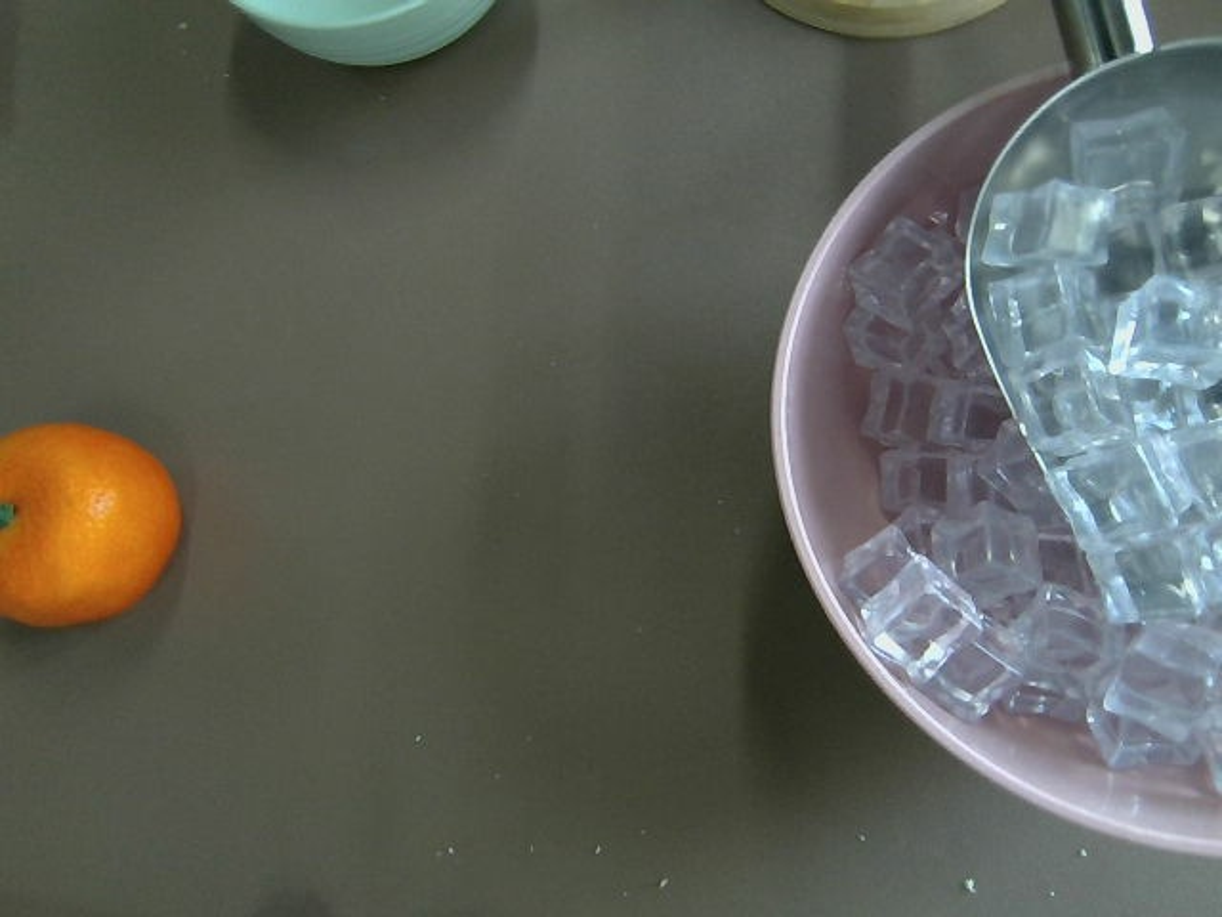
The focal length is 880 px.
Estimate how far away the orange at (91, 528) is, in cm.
31.1
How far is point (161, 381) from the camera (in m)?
0.360
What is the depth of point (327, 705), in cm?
32.5
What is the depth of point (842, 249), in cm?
24.7
